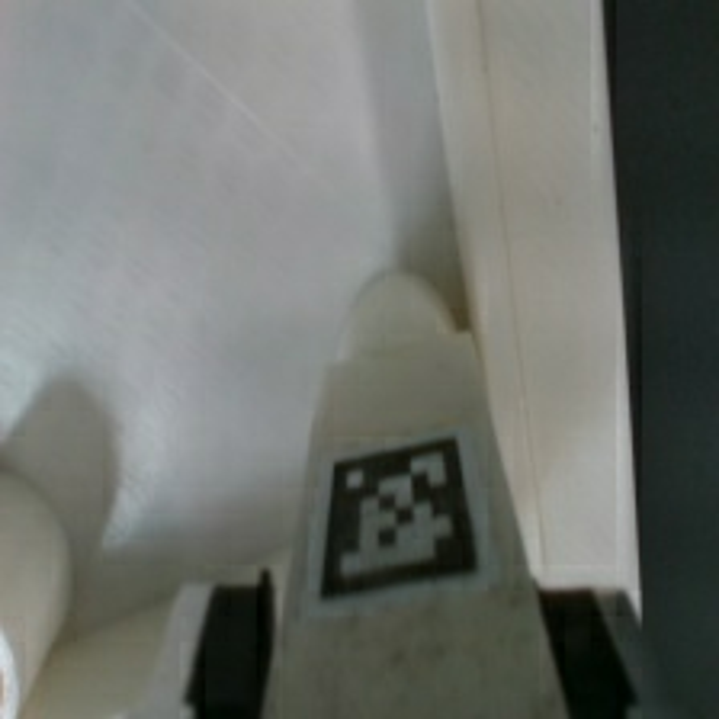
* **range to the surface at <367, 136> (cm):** 12.2
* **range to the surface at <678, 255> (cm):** 12.8
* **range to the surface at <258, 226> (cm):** 12.7
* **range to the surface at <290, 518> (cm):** 14.4
